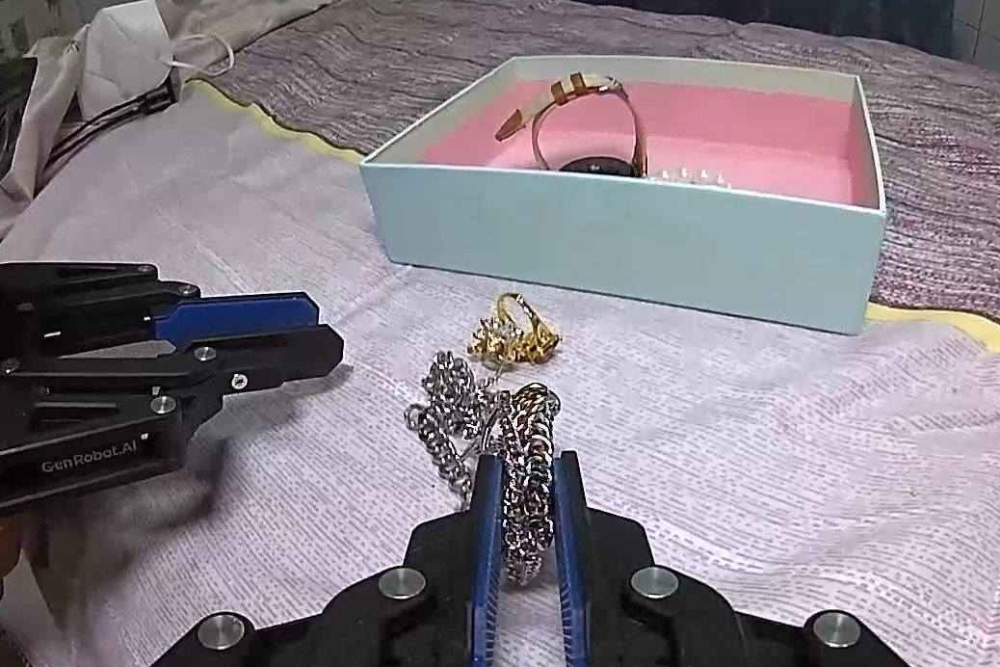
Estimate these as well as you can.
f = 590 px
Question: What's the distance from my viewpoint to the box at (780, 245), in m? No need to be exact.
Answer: 0.17 meters.

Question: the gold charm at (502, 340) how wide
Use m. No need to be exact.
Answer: 0.02 meters.

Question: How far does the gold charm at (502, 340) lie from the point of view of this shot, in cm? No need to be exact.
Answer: 19 centimeters.

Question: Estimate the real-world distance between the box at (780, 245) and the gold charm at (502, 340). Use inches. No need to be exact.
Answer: 4 inches.

